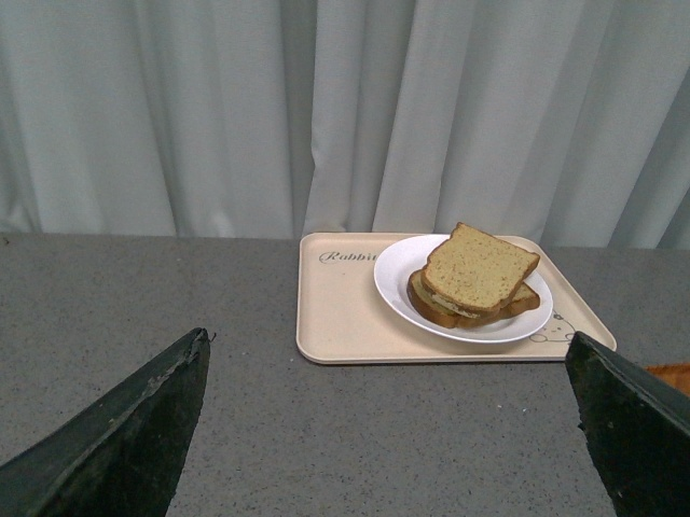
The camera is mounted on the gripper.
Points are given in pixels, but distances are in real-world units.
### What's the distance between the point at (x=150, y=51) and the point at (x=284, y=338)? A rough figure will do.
Roughly 39 centimeters.

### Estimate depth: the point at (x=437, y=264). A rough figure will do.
52 centimeters, roughly.

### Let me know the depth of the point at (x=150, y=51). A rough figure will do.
It's about 53 centimeters away.

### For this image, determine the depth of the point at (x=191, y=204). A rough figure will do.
I'd estimate 64 centimeters.

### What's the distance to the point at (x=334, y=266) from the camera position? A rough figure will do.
It's about 62 centimeters away.

